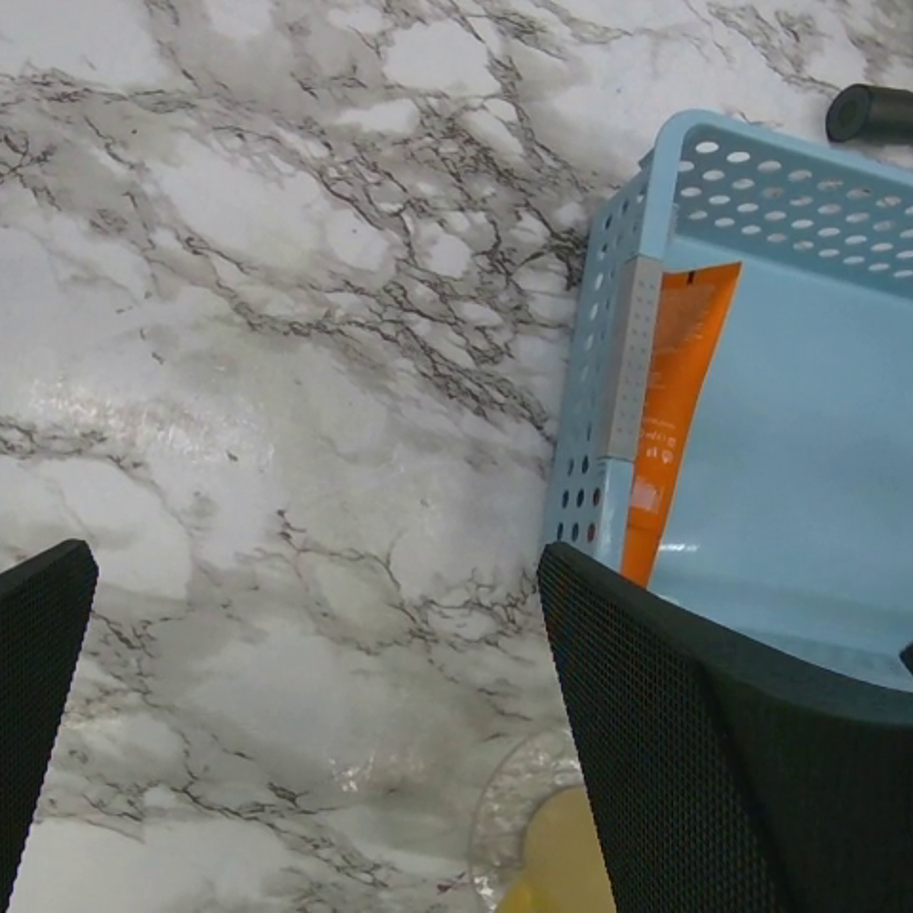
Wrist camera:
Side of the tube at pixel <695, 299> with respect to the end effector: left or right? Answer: Right.
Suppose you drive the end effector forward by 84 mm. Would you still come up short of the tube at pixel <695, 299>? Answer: Yep.
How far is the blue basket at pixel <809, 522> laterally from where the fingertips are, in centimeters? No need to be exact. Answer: Right by 24 cm.
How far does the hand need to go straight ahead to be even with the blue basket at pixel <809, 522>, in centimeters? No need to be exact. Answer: About 14 cm.
